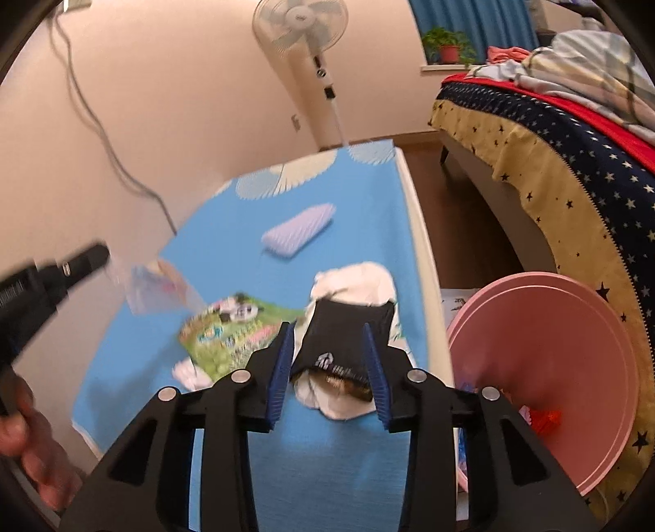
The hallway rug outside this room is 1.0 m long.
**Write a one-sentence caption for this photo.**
A gripper reaches over packets and cloth on a blue-covered table, with a pink bin and a bed alongside.

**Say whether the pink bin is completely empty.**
No, there are items inside.

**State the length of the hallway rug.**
The hallway rug is 1.0 m long.

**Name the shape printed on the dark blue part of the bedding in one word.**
Stars

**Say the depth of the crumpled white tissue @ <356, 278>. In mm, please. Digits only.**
234

